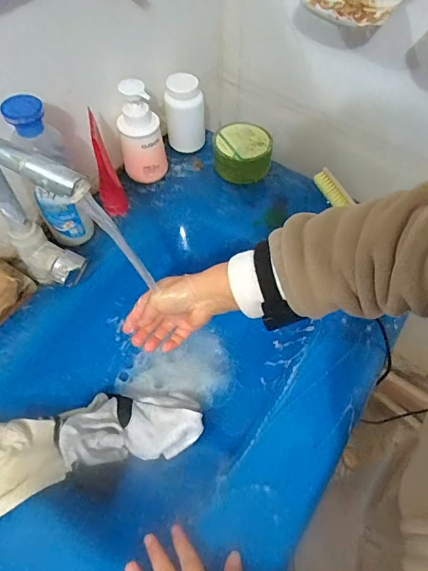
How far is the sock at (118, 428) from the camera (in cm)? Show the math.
Edges: (54, 433), (202, 420)
True size ≈ 20.0 cm
Size in pixels = √((202 - 54)² + (433 - 420)²) = 149 px
Focal length ≈ 410 px
Depth = focal length × true size / size in pixels = 410 × 20.0 / 149 = 55.0 cm
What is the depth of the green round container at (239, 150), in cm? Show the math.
Edges: (242, 122), (242, 185)
True size ≈ 10.9 cm
Size in pixels = 185 - 122 = 63 px
Depth = focal length × true size / size in pixels = 410 × 10.9 / 63 = 70.9 cm
